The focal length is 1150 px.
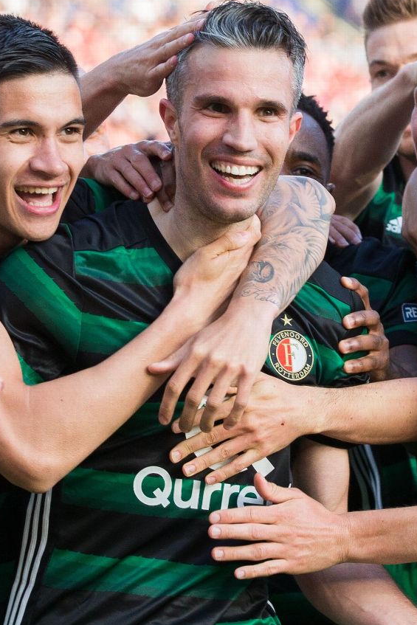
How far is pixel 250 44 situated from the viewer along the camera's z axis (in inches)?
112

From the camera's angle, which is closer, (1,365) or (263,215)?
(1,365)

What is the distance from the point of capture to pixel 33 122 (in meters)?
2.84

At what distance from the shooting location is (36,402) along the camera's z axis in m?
2.53

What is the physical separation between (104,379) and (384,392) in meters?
0.81

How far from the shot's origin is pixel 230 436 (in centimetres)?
269

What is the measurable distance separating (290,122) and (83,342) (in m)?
0.80

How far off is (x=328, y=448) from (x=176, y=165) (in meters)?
0.83

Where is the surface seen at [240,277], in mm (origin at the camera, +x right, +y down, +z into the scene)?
(80, -88, 2881)

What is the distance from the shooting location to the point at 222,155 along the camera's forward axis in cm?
279

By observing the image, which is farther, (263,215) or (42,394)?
(263,215)

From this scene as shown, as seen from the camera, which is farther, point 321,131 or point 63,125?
point 321,131

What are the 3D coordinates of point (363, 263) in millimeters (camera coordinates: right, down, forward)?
(529, -166, 3917)

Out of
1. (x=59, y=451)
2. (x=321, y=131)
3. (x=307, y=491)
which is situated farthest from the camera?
(x=321, y=131)

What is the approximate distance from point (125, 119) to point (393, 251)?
14563 mm

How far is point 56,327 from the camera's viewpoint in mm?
2656

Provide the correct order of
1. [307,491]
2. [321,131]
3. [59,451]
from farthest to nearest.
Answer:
[321,131]
[307,491]
[59,451]

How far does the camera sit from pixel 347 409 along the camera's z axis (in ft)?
9.45

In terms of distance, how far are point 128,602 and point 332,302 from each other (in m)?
0.96

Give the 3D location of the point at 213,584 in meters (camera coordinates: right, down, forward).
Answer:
(0.01, 0.64, 2.67)

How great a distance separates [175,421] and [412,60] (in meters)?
3.50

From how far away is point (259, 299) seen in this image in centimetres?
274

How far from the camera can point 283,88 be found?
288 centimetres
